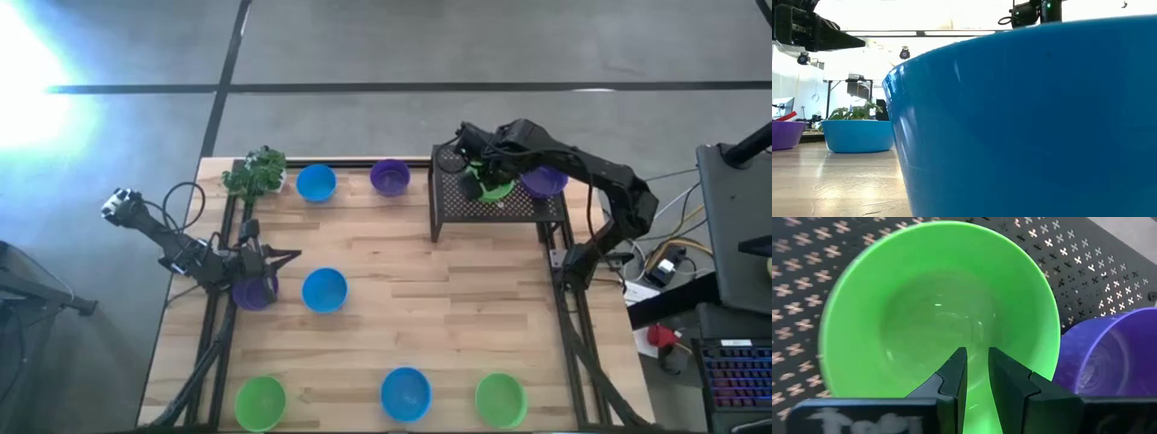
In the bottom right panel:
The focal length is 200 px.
Between the point at (1059, 245) and the green bowl at pixel (935, 307), what's the distance?
About 0.113 m.

Between the point at (869, 268) and the point at (952, 359), what's the distance?
About 0.064 m.

Between the point at (999, 277) and the point at (1147, 354), what's the distance?
About 0.144 m.

Between the point at (793, 262) and the point at (945, 313), what's the distance?
About 0.095 m.

Can you tell if the green bowl at pixel (935, 307) is more than 0.064 m away from the camera? True or false?
True.

Say the depth of the point at (793, 262).
About 0.113 m.

Find the depth of the point at (1147, 354).
About 0.160 m.

What's the distance from my viewpoint to the point at (1059, 245)?
About 0.158 m.

